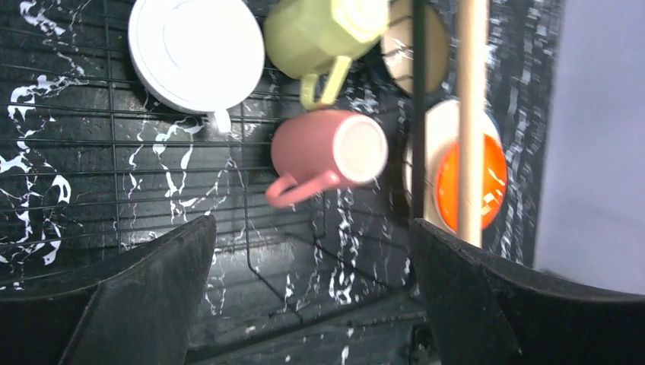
> A vertical line sweeps across the photo from right to left. Which does it reach last, the white cup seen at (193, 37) or the yellow-green mug seen at (321, 32)?
the white cup
> If I drag the pink mug seen at (330, 142) straight away from the white cup, which way does it move in the image, left or right?
right
